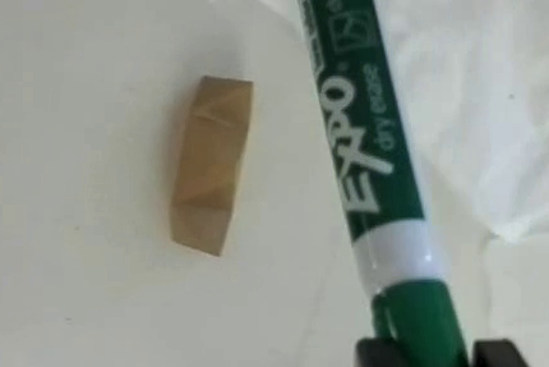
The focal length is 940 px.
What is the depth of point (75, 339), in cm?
36.3
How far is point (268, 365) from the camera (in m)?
0.362
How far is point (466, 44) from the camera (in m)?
0.335
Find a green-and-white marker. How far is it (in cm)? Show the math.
Pixel: (369, 110)
Endpoints: (336, 179), (411, 160)
Size in pixels = √((411 − 336)² + (179 − 160)²) = 77 px
Real size ≈ 1.6 cm
Depth = focal length × real size / size in pixels = 940 × 1.6 / 77 = 19.5 cm
